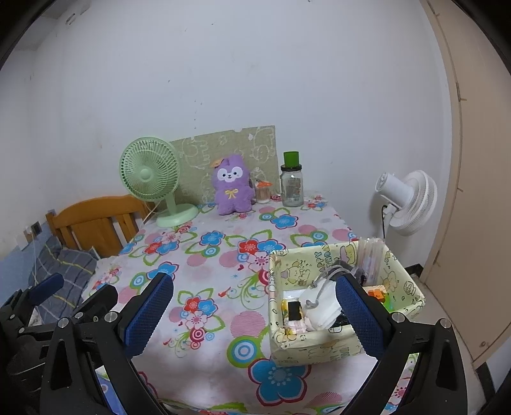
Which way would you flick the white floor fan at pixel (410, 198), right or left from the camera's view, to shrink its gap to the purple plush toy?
Left.

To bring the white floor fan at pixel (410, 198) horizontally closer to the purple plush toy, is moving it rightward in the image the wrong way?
Yes.

